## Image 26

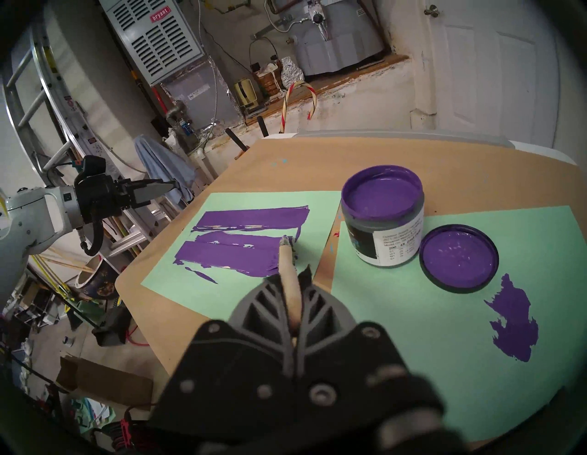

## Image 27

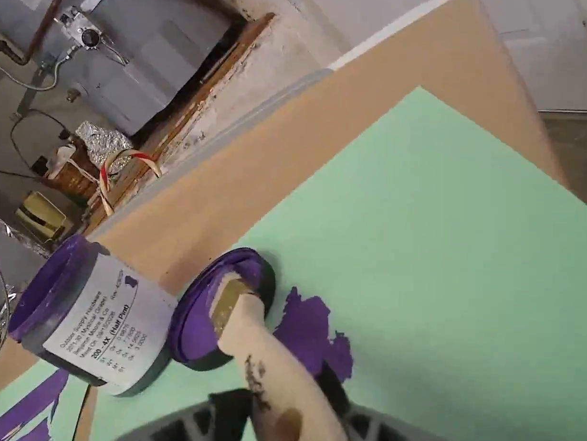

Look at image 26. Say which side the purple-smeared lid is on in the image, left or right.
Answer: right
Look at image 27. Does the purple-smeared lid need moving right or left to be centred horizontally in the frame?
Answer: right
